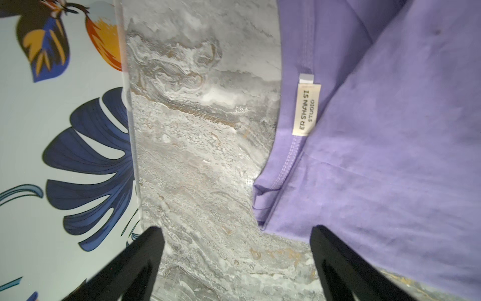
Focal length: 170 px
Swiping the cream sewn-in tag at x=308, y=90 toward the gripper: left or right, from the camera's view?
left

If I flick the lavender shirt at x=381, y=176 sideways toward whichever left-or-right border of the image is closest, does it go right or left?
right

